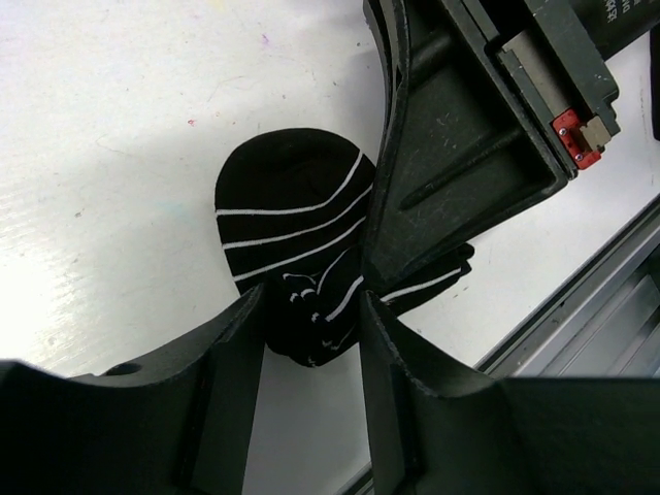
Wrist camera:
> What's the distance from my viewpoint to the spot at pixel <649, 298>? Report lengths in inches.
10.5in
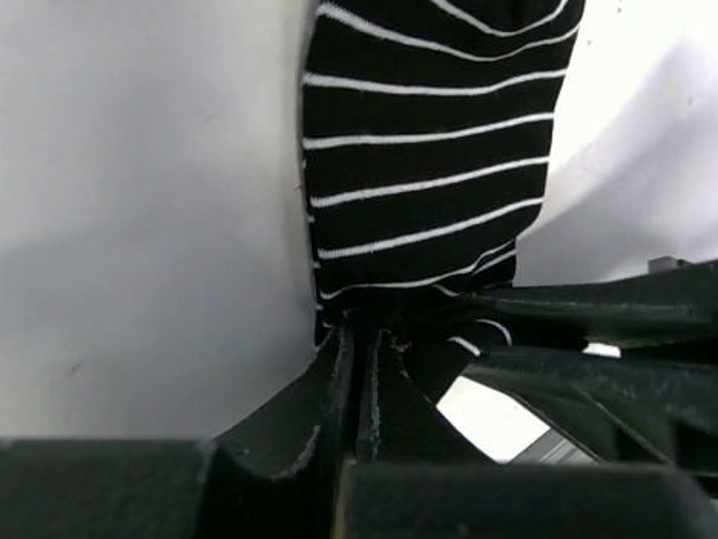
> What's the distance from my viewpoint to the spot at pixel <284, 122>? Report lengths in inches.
4.7in
